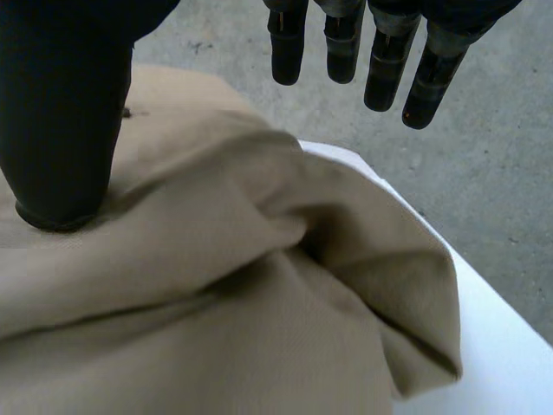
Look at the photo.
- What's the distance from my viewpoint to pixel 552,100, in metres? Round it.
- 0.48 m, roughly.
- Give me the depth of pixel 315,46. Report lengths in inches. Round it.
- Pixel 315,46 sits about 18 in away.
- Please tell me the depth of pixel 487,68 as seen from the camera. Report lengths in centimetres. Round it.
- Pixel 487,68 sits about 46 cm away.
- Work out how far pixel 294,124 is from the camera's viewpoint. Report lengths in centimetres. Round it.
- That's 50 cm.
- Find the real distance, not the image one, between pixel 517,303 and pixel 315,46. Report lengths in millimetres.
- Roughly 573 mm in a straight line.
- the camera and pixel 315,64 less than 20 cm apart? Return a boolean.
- false
